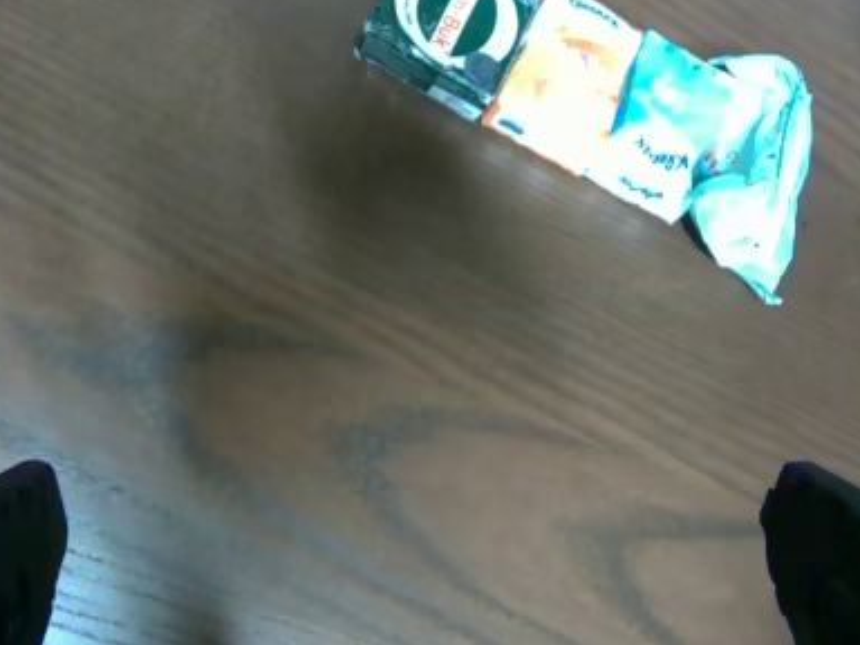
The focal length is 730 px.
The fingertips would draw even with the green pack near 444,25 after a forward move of 24.5 centimeters.
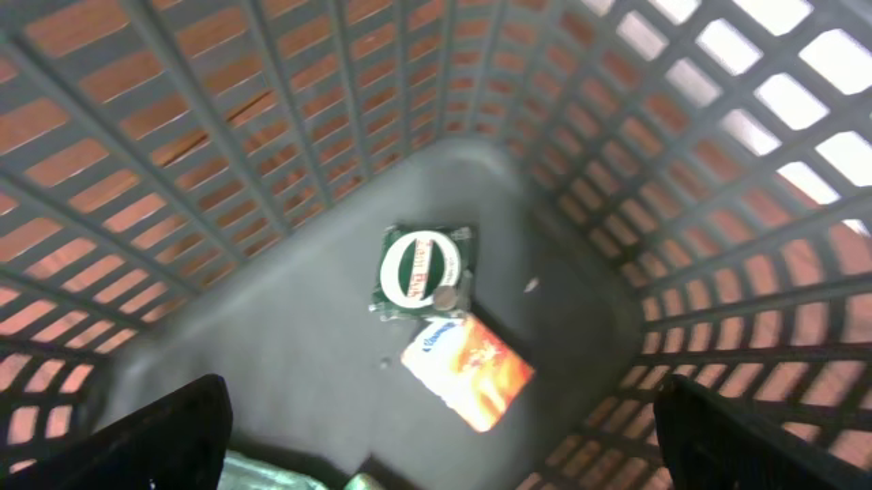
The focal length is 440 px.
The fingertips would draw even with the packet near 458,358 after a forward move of 15.6 centimeters.
